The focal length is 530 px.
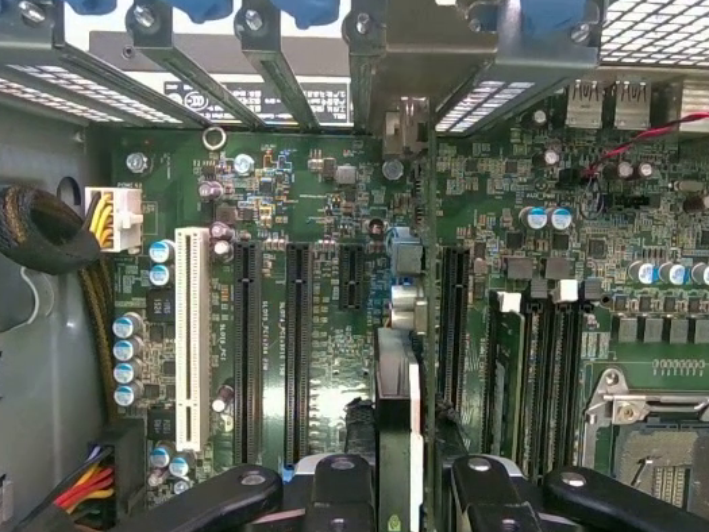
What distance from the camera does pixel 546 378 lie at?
0.705ft

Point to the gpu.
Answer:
(397, 443)

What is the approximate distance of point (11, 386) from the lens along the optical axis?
167mm

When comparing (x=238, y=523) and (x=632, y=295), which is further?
(x=632, y=295)

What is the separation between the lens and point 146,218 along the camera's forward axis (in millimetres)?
210

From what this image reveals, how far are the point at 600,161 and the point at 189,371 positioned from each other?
0.565 feet

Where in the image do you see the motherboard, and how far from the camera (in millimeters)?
(574, 273), 211 millimeters

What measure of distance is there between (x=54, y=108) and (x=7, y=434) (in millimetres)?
102

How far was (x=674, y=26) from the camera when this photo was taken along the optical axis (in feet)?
0.434

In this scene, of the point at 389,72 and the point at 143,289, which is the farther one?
the point at 143,289

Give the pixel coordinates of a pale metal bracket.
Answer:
(403, 126)

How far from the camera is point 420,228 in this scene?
0.680 feet

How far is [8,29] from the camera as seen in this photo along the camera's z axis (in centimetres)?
9.8

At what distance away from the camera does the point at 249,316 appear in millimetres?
214

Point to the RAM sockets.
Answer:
(532,354)

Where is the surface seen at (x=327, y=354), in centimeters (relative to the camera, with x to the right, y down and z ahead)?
(-1.1, 3.6, 21.6)

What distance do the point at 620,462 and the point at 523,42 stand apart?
0.190 m

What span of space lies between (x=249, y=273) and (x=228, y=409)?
0.056 metres

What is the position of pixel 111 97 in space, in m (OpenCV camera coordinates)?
(-0.068, -0.047, 0.149)

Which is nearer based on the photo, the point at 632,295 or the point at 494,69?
the point at 494,69

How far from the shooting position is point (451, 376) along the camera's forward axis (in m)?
0.214
